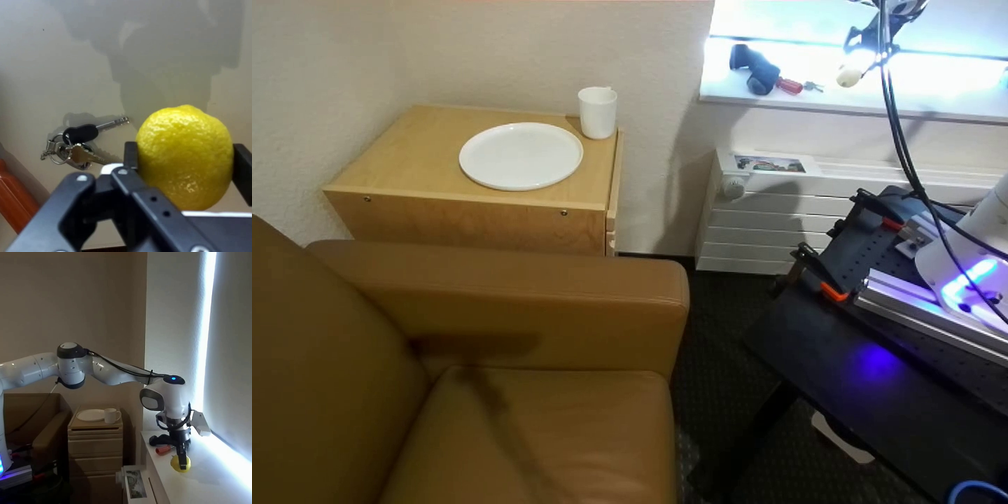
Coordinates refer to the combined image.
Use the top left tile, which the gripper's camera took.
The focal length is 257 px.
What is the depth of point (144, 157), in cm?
15.1
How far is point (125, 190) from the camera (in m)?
0.106
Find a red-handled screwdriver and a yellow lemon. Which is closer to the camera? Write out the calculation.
Red-handled screwdriver: pixel (8, 194), depth ~ 23.7 cm
Yellow lemon: pixel (185, 175), depth ~ 14.6 cm
Compare the depths: 14.6 < 23.7
Closer: yellow lemon
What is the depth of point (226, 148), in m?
0.152
